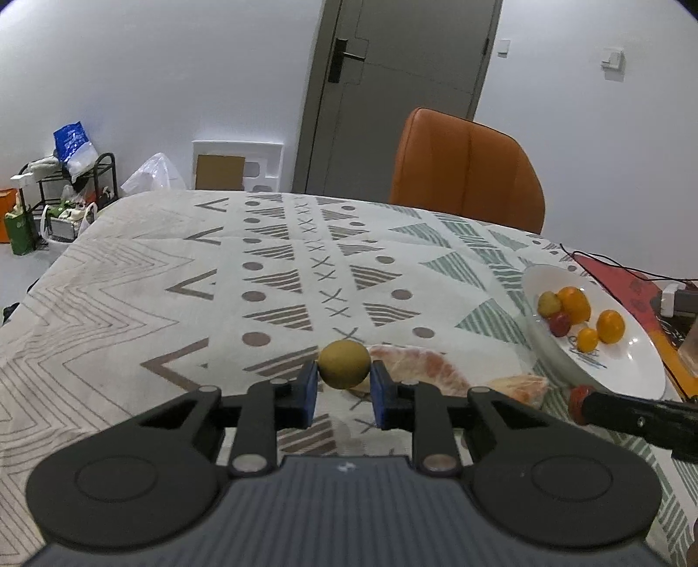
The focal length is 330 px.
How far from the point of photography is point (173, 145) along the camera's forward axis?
4.381 feet

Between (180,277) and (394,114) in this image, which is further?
(394,114)

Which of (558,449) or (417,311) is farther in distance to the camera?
(417,311)

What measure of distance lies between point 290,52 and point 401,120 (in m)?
0.647

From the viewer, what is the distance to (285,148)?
1469 mm

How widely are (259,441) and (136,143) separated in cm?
177.4

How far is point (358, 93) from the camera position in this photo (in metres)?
1.353

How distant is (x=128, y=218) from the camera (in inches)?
12.27

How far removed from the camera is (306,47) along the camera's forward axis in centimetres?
117.7

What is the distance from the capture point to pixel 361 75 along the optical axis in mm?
1295

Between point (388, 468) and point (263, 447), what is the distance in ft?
0.091

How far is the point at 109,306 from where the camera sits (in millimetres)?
200

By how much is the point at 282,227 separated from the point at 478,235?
0.923 feet

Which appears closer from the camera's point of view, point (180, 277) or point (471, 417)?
point (471, 417)

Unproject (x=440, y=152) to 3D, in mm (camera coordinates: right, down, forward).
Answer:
(211, -310, 656)

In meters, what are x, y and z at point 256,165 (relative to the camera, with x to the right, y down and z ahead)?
(-0.435, -0.620, 1.469)

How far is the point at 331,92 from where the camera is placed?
133.1 centimetres

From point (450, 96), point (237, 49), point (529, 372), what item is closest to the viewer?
point (529, 372)

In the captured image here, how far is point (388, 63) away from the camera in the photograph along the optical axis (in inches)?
50.10

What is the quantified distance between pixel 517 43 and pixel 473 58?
0.278 meters

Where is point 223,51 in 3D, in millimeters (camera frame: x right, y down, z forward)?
(-562, -1106, 1116)

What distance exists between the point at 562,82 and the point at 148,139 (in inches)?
74.17

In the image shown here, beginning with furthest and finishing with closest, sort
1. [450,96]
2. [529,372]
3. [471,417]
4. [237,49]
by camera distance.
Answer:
[450,96], [237,49], [529,372], [471,417]
